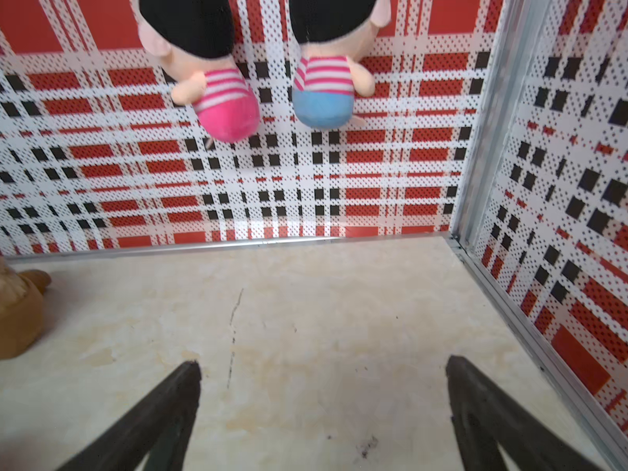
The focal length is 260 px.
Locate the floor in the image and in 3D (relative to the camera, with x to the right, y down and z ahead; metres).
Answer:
(307,293), at (-0.009, 0.084, 0.410)

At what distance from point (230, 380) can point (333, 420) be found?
123 millimetres

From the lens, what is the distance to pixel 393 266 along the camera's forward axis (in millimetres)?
453

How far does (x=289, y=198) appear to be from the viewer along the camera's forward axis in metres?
0.537

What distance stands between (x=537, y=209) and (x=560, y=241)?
53 mm

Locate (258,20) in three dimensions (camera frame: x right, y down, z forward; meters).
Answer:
(-0.080, -0.289, 0.377)

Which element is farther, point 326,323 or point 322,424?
point 326,323

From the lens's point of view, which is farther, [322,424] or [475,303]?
[475,303]

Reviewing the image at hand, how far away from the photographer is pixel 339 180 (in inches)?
20.30

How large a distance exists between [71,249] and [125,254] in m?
0.170

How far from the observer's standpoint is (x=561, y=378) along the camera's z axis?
298 mm

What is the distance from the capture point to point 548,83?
33.6cm

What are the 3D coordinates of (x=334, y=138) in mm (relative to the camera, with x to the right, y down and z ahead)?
(39, -163, 473)

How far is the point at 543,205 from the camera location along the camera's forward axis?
35.8cm

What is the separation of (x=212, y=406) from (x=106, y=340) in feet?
0.617

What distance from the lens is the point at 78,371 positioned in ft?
1.068

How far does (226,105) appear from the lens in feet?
1.090
